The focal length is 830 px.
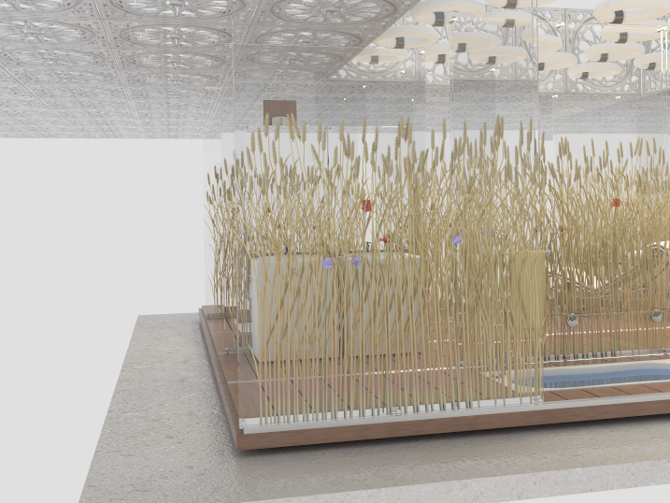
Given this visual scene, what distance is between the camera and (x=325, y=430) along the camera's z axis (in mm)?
4714

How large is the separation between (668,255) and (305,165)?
134 inches

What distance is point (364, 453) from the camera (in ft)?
15.2

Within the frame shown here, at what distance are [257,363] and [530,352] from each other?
1617 millimetres

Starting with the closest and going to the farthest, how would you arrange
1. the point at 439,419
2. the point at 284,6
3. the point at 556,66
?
the point at 284,6, the point at 439,419, the point at 556,66

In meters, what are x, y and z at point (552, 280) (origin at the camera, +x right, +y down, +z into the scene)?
(1.66, 0.23, 6.27)

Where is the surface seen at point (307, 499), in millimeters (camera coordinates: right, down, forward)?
(-126, 1175, 4001)

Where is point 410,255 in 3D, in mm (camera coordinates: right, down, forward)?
(435, 24, 4746)

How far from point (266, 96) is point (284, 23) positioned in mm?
418

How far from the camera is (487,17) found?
4773mm

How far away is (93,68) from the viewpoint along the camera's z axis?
30.1ft

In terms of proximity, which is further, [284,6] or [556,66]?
[556,66]

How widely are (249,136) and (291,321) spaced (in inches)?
41.1

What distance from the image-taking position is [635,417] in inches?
206

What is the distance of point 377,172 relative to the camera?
469cm

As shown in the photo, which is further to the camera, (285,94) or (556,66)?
(556,66)

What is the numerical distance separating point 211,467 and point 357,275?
4.23 feet

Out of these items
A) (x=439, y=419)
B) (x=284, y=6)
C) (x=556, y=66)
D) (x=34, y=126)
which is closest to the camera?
(x=284, y=6)

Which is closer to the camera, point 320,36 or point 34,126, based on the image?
point 320,36

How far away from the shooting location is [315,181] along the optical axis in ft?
15.2

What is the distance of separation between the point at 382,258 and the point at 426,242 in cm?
28

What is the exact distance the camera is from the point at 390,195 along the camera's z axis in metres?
4.71

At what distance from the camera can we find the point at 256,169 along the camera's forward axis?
456 centimetres
